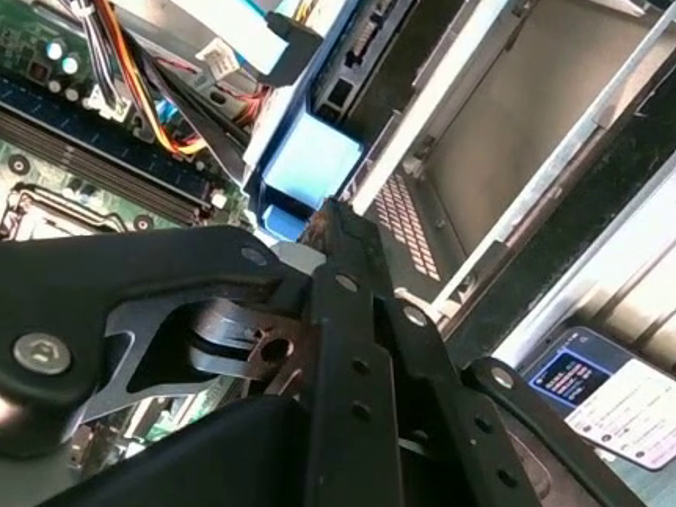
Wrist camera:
the spot at <501, 317>/the motherboard near <33, 145> closer to camera: spot at <501, 317>
farther from viewpoint the spot at <14, 499> vs the spot at <609, 8>: spot at <609, 8>
closer to viewer the spot at <65, 479> vs the spot at <444, 57>: spot at <65, 479>
the spot at <634, 305> depth value (m): 0.422
the spot at <65, 479> ↔ the motherboard near <33, 145> distance (m): 0.301
